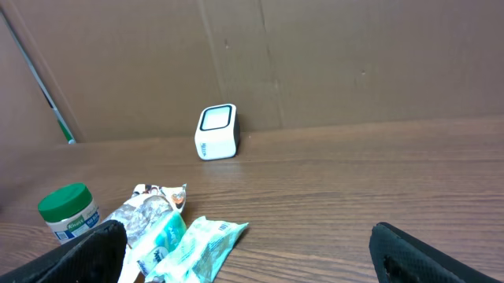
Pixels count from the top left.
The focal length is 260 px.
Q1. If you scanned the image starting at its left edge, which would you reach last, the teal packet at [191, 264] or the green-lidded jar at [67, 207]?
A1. the teal packet

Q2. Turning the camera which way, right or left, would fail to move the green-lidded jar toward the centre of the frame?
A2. right

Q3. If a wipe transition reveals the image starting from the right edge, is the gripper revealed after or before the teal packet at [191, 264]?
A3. before

